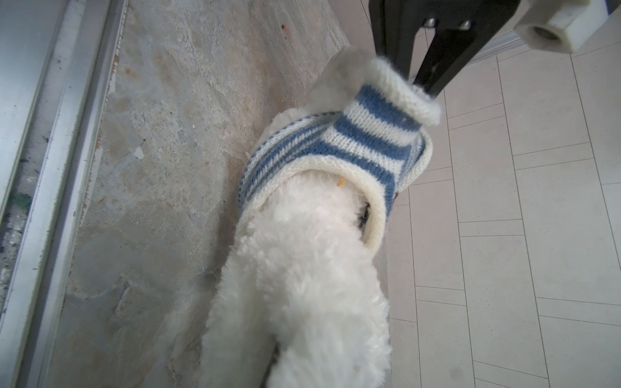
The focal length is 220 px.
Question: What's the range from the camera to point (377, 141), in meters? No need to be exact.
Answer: 0.10 m.

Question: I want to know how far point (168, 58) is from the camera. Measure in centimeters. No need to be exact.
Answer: 19 cm.

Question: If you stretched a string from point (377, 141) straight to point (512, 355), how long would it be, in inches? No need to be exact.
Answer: 28 in.

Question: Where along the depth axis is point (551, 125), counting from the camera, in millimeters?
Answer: 546 mm.

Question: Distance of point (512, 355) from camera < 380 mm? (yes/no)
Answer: No.

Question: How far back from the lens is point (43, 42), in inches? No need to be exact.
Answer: 5 in.

